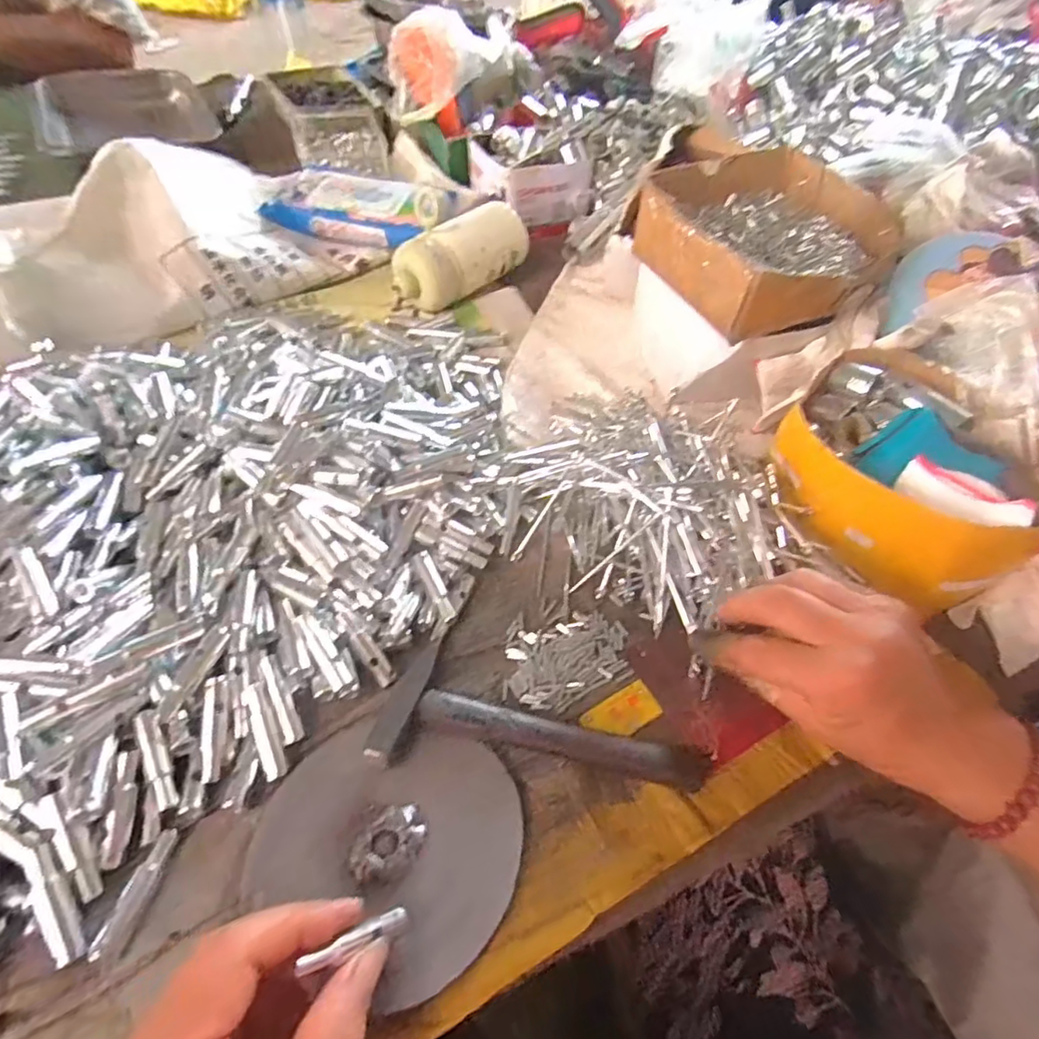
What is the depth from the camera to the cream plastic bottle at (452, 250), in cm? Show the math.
Edge pixels: (394, 291), (524, 224)
Physical span across the view ≈ 14.7 cm
Span in pixels = √((524 − 394)² + (291 − 224)²) = 146 px
Focal length ≈ 590 px
Depth = focal length × physical span ÷ span in pixels = 590 × 14.7 ÷ 146 = 59.4 cm
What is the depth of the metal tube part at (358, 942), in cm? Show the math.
Edge pixels: (293, 973), (407, 914)
Physical span across the view ≈ 5.2 cm
Span in pixels = √((407 − 293)² + (973 − 914)²) = 128 px
Depth = focal length × physical span ÷ span in pixels = 590 × 5.2 ÷ 128 = 24.0 cm
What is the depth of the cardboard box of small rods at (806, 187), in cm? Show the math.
Edge pixels: (688, 135), (857, 291)
Physical span across the view ≈ 19.0 cm
Span in pixels = √((857 − 688)² + (291 − 135)²) = 230 px
Depth = focal length × physical span ÷ span in pixels = 590 × 19.0 ÷ 230 = 48.7 cm
